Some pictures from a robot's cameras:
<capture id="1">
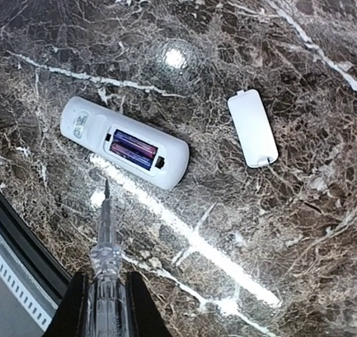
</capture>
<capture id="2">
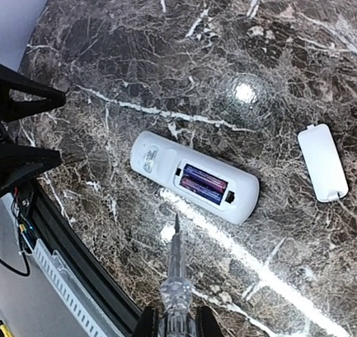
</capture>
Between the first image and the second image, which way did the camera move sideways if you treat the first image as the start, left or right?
left
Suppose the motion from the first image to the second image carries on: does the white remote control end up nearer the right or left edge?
right
